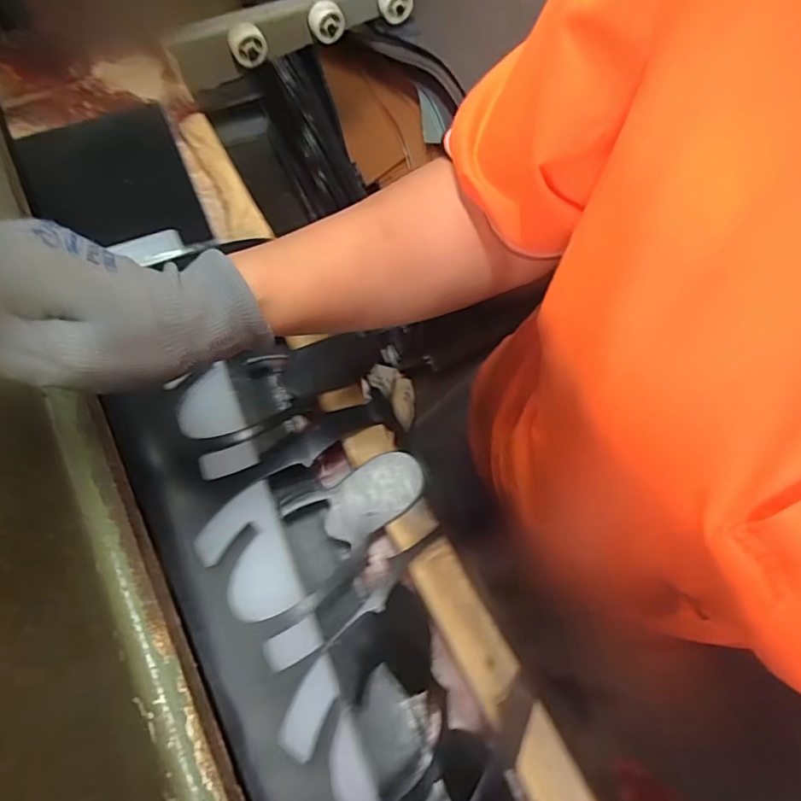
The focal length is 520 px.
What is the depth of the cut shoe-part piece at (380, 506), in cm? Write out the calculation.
Edges: (326, 531), (418, 462)
Actual size ≈ 8.3 cm
Apparent size = √((418 - 326)² + (531 - 462)²) = 115 px
Distance from the camera = focal length × actual size / apparent size = 520 × 8.3 / 115 = 37.5 cm
